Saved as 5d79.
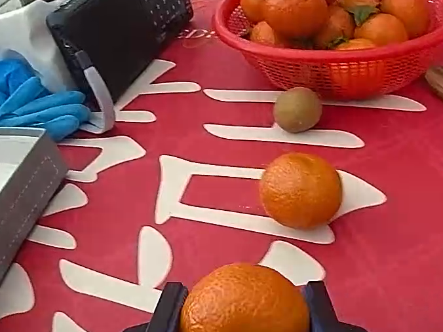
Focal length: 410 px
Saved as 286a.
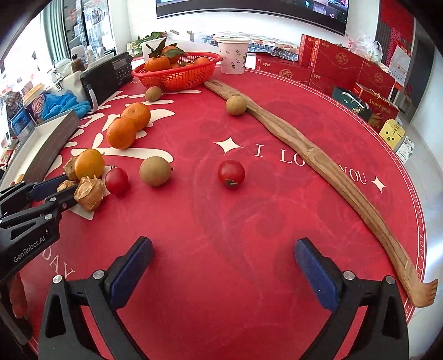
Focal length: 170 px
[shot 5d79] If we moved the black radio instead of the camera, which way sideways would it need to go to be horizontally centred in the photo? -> Right.
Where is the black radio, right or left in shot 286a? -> Left.
